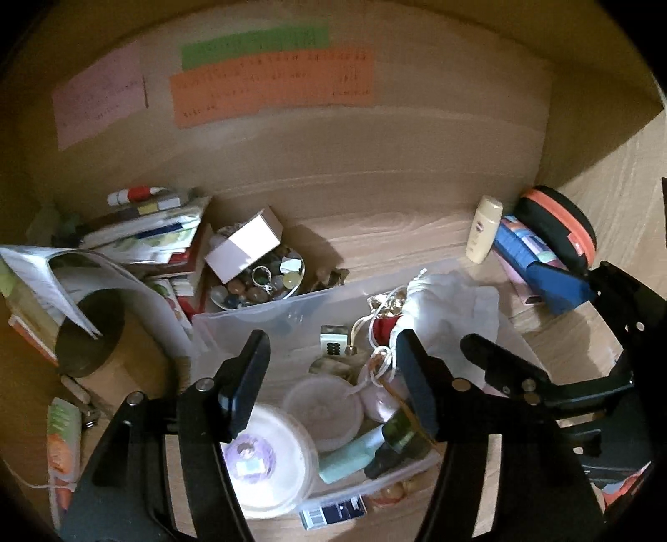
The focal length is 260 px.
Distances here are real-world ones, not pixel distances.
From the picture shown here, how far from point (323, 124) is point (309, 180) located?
65 mm

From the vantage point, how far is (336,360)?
0.769 ft

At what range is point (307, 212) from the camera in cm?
29.4

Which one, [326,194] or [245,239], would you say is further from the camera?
[326,194]

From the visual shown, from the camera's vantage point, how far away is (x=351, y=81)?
0.207 metres

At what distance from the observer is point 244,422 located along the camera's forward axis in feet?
0.247

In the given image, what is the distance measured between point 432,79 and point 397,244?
22.6 cm

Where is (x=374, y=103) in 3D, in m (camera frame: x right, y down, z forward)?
(0.042, -0.175, 0.226)

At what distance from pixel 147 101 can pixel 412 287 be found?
0.307 meters

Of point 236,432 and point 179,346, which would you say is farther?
point 179,346

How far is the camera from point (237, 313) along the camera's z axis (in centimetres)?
19.6

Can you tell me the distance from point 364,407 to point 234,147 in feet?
0.875

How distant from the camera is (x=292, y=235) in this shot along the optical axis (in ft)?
1.008

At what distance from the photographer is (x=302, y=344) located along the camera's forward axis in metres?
0.251

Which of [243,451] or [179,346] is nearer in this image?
[243,451]

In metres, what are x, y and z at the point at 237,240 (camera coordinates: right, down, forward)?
(-0.087, -0.027, 0.219)

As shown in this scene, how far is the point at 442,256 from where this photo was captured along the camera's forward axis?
0.362 m

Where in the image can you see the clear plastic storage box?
[267,309]
